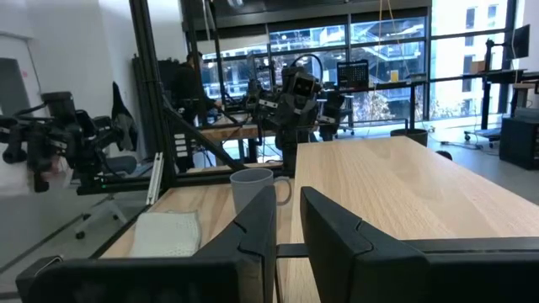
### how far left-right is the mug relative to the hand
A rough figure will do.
5cm left

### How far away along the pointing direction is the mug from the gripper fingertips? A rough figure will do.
36cm

